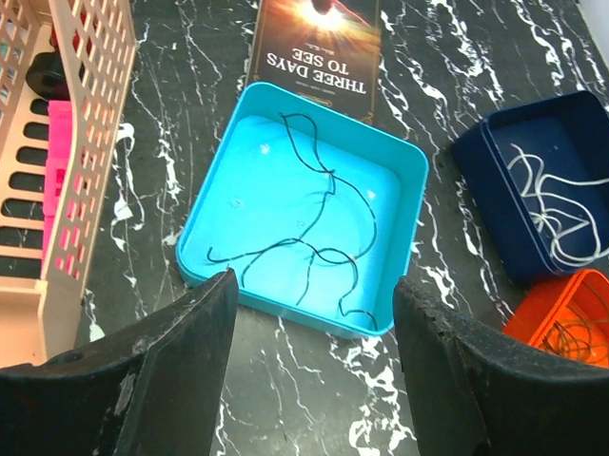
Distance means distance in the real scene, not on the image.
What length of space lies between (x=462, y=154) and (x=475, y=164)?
2.1 cm

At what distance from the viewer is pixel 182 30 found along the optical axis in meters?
0.427

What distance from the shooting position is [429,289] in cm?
41.2

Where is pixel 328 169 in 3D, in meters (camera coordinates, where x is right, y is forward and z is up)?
(0.025, 0.420, 0.059)

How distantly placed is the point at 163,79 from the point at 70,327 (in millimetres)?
243

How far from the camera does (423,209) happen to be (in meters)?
0.438

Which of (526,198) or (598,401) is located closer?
(598,401)

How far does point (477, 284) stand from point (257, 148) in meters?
0.268

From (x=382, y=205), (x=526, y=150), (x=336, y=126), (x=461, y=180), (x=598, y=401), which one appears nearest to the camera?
(x=598, y=401)

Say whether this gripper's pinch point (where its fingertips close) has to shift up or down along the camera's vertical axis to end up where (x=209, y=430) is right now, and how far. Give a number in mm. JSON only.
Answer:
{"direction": "down", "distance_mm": 38}

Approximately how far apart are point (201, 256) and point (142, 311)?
6.5 centimetres

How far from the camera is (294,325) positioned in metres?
0.369

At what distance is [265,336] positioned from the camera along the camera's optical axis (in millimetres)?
360

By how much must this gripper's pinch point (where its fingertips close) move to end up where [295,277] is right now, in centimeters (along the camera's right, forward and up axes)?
(-1.0, 22.9, -2.7)

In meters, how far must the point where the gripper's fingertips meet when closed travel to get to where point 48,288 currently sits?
0.190

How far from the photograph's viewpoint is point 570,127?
0.516 metres

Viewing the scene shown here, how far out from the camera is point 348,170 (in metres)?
0.425

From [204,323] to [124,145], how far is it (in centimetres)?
31.8

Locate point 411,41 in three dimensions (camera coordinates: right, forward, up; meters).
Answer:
(0.133, 0.504, 0.231)

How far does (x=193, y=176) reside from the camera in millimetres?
386

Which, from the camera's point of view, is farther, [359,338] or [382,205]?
[382,205]

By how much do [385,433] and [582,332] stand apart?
252 millimetres

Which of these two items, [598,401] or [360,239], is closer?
[598,401]

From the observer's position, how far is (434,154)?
0.462 metres

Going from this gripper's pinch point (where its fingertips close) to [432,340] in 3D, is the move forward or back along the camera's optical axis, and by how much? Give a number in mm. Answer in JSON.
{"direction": "back", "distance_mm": 54}

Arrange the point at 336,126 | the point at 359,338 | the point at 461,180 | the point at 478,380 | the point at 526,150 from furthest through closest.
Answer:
the point at 526,150
the point at 461,180
the point at 336,126
the point at 359,338
the point at 478,380

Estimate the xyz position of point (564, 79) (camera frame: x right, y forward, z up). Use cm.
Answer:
(36.3, 55.6, 20.7)
